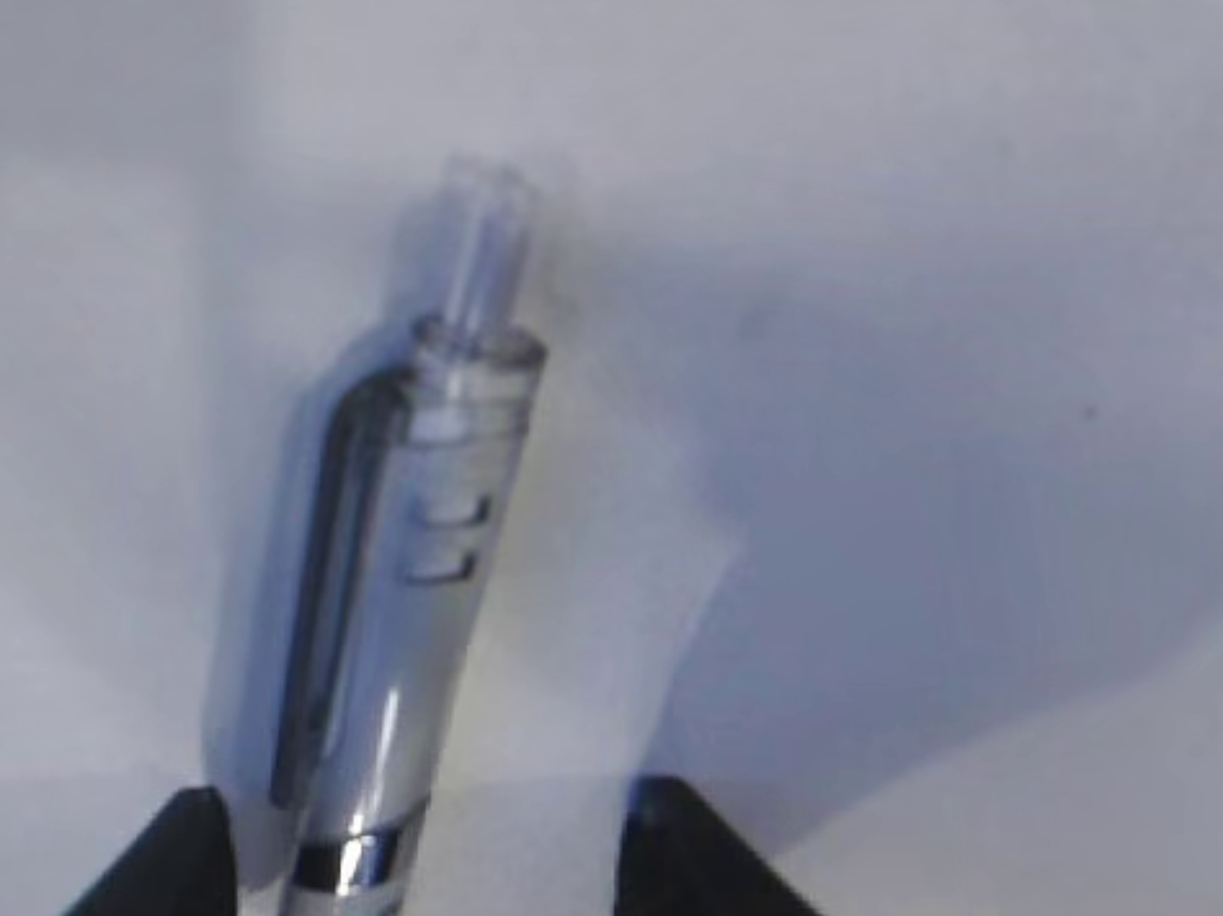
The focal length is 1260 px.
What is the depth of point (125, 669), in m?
0.119
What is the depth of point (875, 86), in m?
0.091
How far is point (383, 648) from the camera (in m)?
0.105
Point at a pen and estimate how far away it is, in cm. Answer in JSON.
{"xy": [421, 447], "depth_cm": 9.9}
